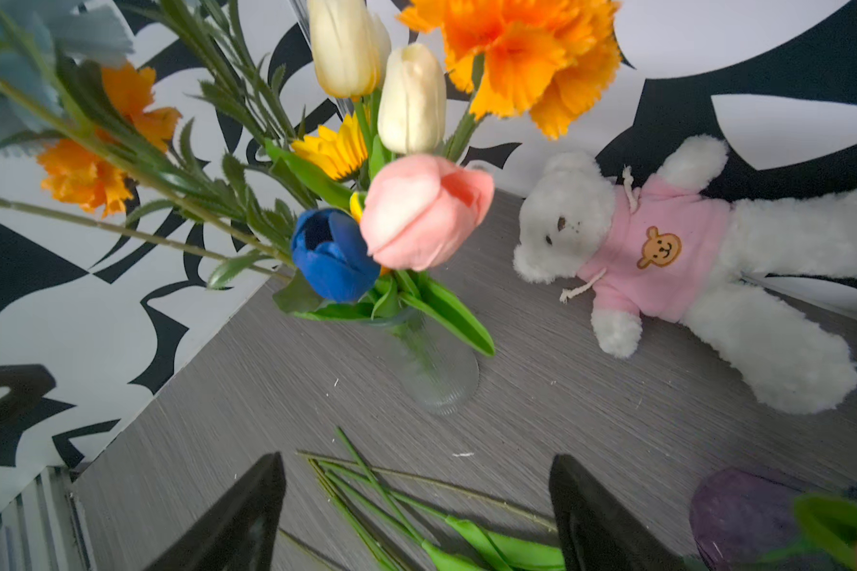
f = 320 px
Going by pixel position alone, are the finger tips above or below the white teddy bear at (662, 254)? Below
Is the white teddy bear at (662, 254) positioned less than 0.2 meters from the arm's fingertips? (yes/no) No
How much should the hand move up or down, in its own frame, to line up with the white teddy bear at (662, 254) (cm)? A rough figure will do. 3 down
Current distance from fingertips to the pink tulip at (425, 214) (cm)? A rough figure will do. 7
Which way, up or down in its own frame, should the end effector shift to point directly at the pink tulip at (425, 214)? up
